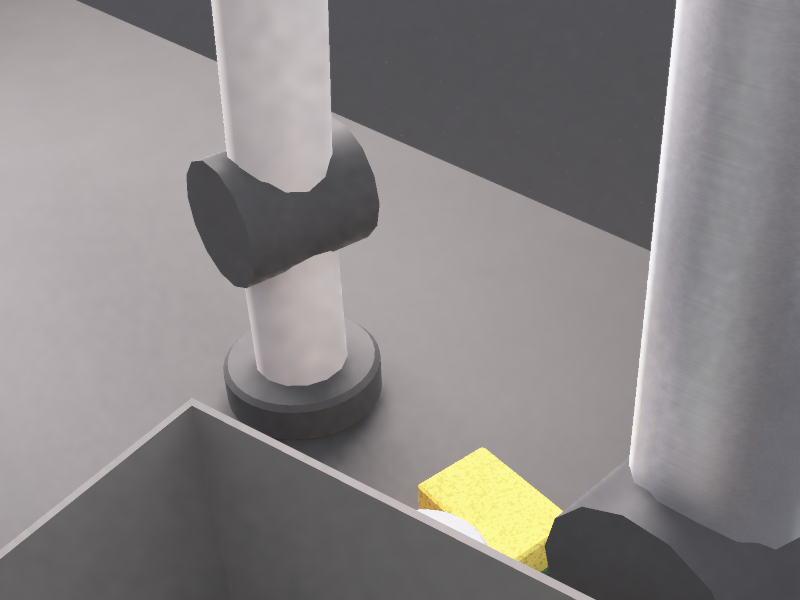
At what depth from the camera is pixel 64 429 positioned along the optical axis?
85.6 cm

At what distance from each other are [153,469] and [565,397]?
1.357 feet

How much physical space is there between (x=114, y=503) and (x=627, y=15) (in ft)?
10.224

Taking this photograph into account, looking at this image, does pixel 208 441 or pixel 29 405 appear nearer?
pixel 208 441

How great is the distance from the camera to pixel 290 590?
0.577 m

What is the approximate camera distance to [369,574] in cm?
52.1

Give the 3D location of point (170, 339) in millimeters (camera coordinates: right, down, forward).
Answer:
(-196, 34, 942)

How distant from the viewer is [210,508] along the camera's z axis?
58.0 cm

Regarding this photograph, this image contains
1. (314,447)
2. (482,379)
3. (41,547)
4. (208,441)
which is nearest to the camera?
(41,547)

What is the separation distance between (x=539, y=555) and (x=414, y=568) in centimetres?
22.8

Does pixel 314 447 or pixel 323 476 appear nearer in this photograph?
pixel 323 476

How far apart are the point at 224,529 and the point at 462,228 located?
0.537 m

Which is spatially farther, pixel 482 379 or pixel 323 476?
pixel 482 379

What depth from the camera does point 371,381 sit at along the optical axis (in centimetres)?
84.1

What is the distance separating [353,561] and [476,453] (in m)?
0.254

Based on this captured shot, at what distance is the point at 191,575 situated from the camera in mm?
585

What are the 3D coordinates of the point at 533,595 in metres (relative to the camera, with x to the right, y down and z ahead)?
(0.055, 0.121, 0.452)

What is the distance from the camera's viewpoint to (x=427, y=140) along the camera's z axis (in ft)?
9.088

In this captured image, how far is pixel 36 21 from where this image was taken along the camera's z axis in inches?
60.56

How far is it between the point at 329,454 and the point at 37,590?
0.349 meters

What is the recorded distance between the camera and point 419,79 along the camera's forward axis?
305.8 cm

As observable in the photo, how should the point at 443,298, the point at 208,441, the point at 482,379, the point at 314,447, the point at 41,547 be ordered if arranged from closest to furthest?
the point at 41,547 → the point at 208,441 → the point at 314,447 → the point at 482,379 → the point at 443,298

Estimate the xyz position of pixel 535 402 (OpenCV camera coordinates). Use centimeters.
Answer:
(10.5, 8.0, 85.8)
